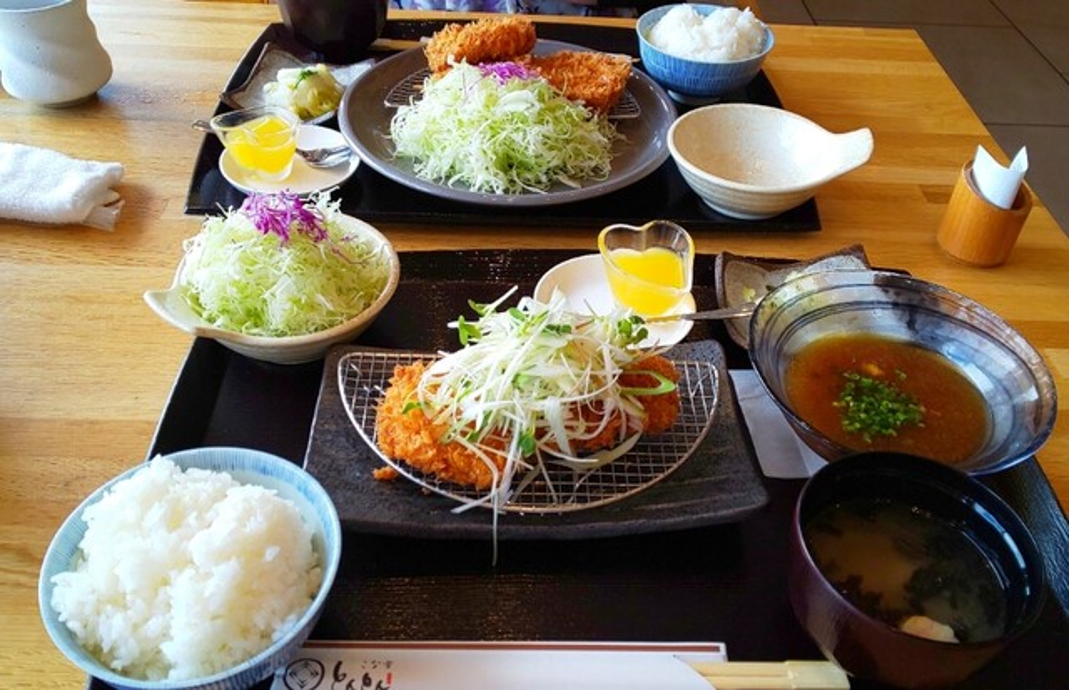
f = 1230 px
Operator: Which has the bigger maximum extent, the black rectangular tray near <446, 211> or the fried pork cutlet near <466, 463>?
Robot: black rectangular tray
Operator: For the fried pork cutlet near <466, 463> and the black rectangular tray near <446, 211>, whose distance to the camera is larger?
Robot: black rectangular tray
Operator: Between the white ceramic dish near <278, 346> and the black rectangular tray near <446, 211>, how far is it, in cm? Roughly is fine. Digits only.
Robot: 20
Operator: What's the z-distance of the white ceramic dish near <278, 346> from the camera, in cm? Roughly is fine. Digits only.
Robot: 66
